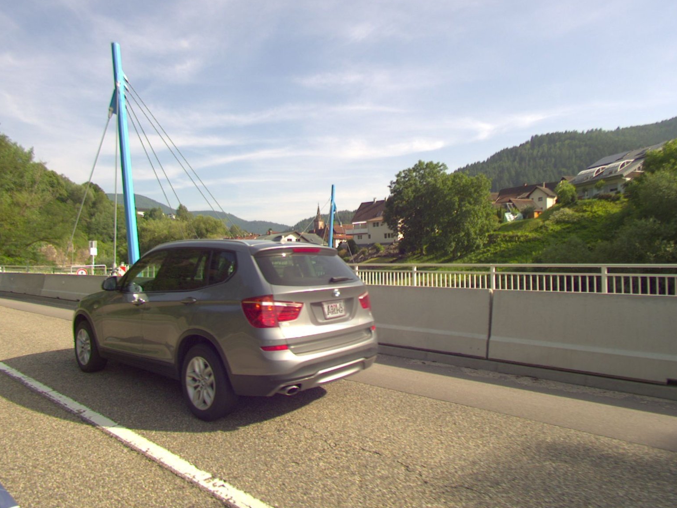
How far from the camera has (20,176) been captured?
4880cm

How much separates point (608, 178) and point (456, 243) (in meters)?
30.9

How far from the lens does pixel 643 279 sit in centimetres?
805

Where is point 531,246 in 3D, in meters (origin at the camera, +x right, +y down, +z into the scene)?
(28.77, -1.13, 66.79)

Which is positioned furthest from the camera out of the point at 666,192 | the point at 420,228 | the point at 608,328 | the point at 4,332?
the point at 420,228

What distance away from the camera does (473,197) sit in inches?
2764

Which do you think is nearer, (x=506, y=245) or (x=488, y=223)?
(x=506, y=245)

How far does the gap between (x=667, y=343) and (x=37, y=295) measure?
65.7 ft

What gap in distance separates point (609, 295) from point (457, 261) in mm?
72156

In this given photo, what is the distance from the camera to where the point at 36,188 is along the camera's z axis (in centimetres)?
4532

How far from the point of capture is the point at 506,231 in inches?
3040

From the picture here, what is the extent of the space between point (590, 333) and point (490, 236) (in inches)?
2689

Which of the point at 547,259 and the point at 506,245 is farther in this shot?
the point at 506,245

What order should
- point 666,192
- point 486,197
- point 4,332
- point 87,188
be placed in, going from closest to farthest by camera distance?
point 4,332
point 87,188
point 666,192
point 486,197

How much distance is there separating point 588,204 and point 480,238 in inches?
716

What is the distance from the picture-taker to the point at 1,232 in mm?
36286

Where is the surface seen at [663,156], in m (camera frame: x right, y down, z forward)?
(46.05, -13.51, 63.93)

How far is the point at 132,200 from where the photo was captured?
30.3 meters

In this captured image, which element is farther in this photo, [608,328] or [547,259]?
[547,259]

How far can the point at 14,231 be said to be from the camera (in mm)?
38298

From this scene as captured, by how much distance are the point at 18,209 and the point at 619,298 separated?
1865 inches

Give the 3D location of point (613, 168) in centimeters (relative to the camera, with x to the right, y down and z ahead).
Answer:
(4828, -1466, 7901)

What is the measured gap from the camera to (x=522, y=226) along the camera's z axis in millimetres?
74673
